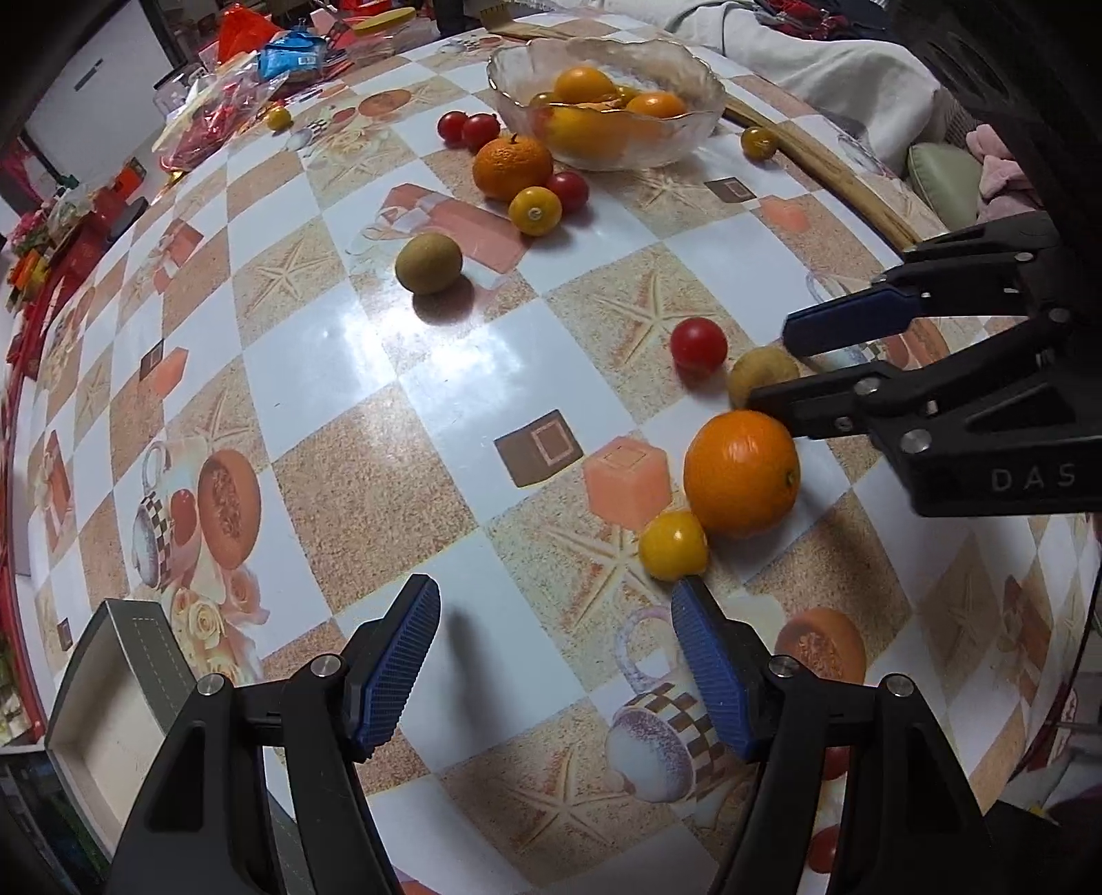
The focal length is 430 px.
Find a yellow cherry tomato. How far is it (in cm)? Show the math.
Position in the image: (671, 545)
Edges: (638, 555), (705, 536)
Size in the image = √((705 - 638)² + (555 - 536)²) = 70 px
Physical size ≈ 2.1 cm
Distance = focal length × physical size / size in the image = 430 × 2.1 / 70 = 12.9 cm
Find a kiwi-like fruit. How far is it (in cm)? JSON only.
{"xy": [766, 365], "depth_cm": 12.7}
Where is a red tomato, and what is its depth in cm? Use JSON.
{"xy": [698, 343], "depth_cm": 13.5}
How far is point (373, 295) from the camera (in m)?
0.16
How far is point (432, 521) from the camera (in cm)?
13.9
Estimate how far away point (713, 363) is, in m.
0.14
